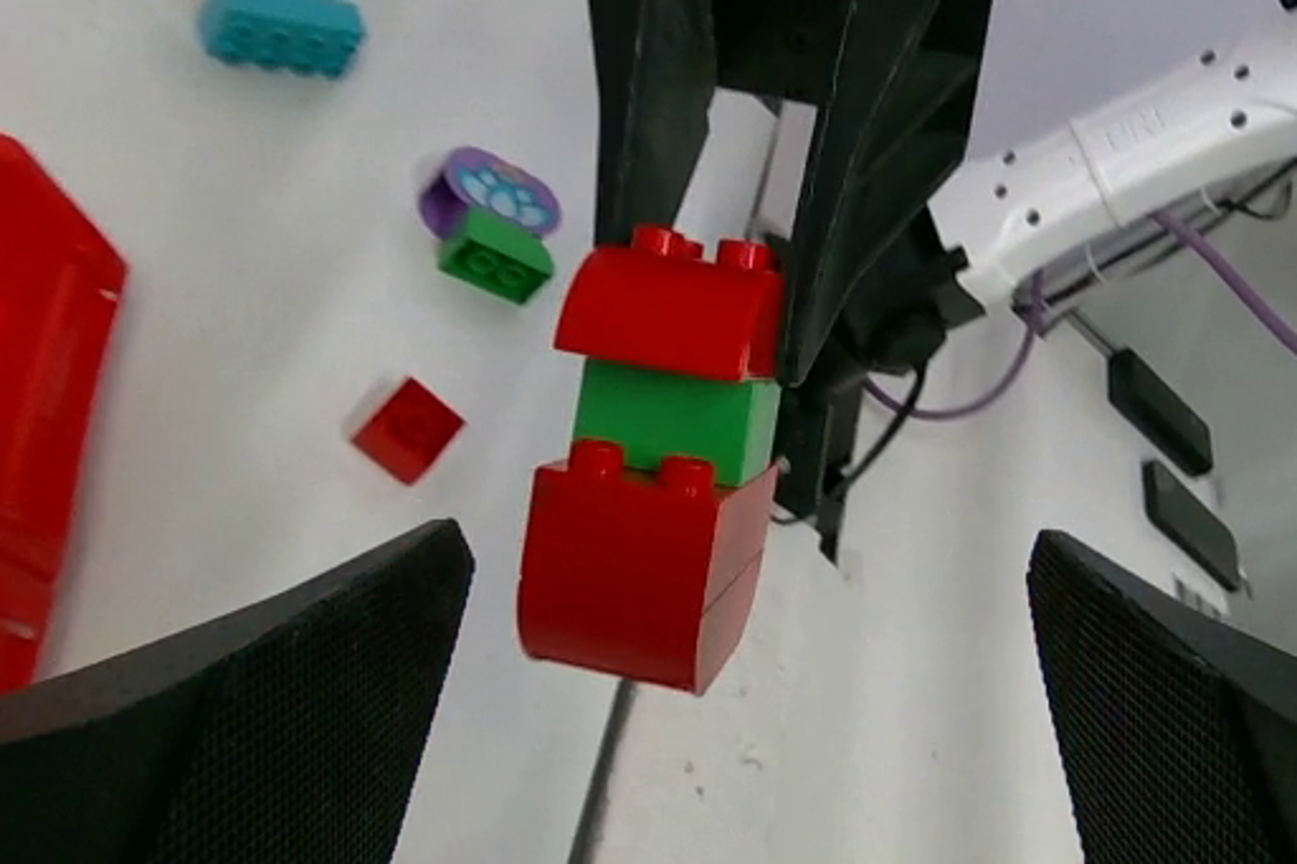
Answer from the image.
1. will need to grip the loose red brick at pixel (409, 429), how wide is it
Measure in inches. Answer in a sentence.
The real width of the loose red brick at pixel (409, 429) is roughly 1.3 in.
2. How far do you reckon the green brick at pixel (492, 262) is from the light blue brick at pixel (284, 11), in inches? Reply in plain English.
Straight-line distance, the green brick at pixel (492, 262) to the light blue brick at pixel (284, 11): 5.6 in.
